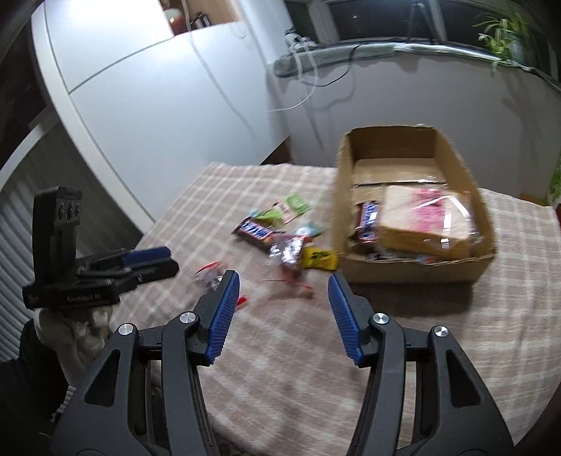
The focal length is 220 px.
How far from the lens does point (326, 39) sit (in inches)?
36.97

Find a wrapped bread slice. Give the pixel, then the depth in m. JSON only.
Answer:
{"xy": [425, 224], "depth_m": 0.171}

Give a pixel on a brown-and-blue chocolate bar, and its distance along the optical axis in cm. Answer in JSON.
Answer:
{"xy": [368, 222], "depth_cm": 23.1}

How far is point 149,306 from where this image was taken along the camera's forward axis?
273 millimetres

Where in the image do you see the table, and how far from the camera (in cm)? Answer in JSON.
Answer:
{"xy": [288, 350], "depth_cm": 18.5}

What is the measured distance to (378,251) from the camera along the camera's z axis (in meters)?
0.211

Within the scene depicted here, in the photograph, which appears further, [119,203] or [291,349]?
[119,203]

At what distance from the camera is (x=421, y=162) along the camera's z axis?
302 millimetres

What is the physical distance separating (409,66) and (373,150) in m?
0.370

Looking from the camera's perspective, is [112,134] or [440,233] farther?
[112,134]

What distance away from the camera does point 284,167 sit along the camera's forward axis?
418mm

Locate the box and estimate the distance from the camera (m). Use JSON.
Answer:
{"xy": [414, 210], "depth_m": 0.190}

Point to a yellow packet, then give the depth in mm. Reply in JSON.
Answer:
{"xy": [319, 259], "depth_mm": 243}

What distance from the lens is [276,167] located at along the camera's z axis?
0.428m

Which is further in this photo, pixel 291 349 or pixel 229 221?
pixel 229 221

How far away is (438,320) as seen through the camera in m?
0.152

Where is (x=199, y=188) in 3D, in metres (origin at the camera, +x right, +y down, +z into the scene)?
(-0.192, -0.077, 0.476)

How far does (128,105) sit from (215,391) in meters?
0.537

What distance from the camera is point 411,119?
523 millimetres

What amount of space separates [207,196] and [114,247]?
0.337 metres

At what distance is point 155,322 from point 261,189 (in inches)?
11.28

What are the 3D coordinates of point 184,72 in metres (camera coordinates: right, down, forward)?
(-0.251, -0.388, 0.419)
